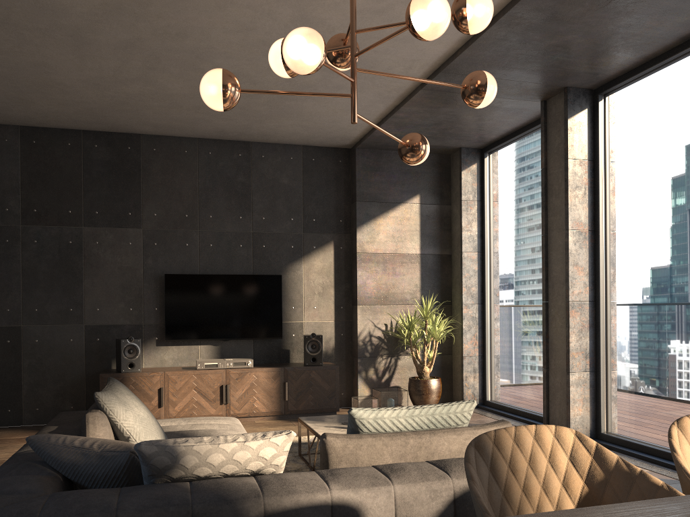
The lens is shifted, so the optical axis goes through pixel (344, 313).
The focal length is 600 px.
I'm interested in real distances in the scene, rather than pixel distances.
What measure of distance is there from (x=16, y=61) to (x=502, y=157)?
15.4ft

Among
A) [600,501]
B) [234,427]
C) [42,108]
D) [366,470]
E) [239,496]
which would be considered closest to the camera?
[600,501]

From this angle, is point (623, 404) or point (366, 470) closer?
point (366, 470)

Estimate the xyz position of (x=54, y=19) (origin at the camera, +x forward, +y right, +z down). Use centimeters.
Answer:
(387, -189, -191)

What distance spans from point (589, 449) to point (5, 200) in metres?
6.19

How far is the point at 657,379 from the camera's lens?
176 inches

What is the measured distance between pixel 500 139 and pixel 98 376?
5017mm

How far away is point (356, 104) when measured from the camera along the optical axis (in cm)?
289

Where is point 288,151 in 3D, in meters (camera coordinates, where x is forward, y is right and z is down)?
(6.80, -0.65, -1.84)

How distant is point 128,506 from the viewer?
5.67ft

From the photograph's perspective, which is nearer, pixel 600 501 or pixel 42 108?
pixel 600 501

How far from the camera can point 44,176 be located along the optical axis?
20.0 feet

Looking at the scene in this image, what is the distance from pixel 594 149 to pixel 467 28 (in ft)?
9.34

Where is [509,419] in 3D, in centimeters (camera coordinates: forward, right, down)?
(616, 170, 110)

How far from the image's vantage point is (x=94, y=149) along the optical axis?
6233 mm

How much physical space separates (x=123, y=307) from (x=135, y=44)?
2917mm

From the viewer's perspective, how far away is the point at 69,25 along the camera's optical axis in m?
3.95

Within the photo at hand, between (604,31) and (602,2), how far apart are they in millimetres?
420

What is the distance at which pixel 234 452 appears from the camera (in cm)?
197

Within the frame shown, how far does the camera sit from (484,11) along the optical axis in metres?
2.63

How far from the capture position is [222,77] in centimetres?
271

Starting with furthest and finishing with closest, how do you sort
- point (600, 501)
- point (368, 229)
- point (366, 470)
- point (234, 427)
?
point (368, 229)
point (234, 427)
point (366, 470)
point (600, 501)

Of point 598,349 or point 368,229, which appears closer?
point 598,349
